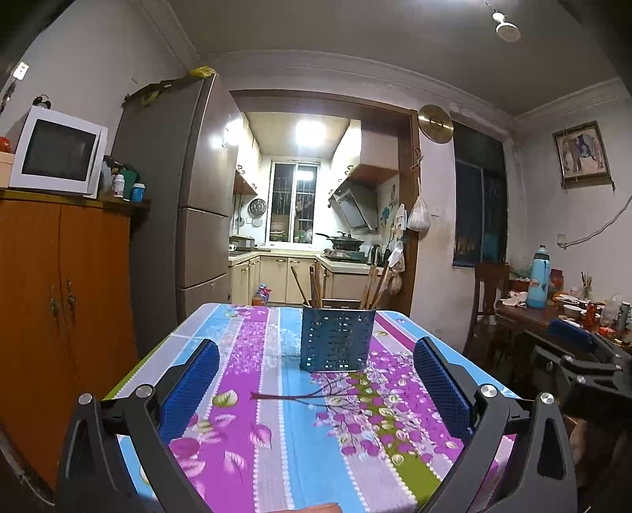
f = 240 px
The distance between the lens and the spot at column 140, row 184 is 78 cm.
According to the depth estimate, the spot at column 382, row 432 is 29 cm from the camera.
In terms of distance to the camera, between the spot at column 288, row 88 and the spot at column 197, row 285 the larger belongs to the spot at column 288, row 88.
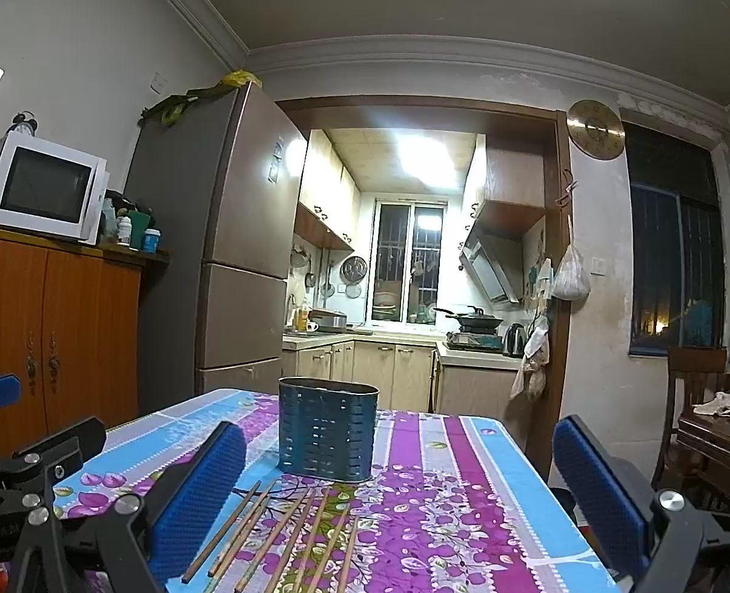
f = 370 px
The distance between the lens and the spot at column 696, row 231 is 152 cm.
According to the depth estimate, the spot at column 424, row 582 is 27 cm from the camera.
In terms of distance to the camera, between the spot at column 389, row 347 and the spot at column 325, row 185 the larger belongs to the spot at column 389, row 347.
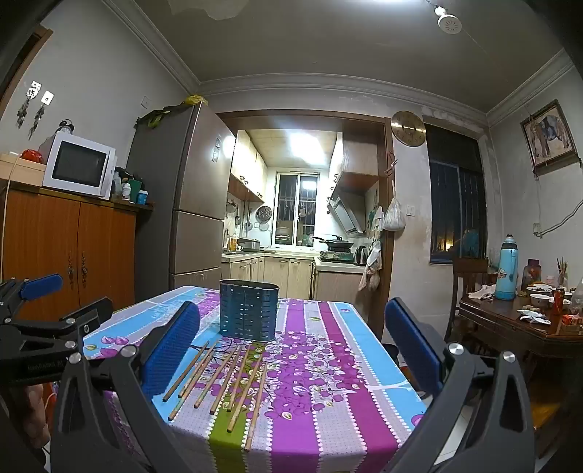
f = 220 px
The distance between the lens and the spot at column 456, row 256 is 167 cm.
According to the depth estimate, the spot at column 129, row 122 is 112 cm from the camera.
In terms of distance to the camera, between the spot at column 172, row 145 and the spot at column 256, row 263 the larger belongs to the spot at column 256, row 263.
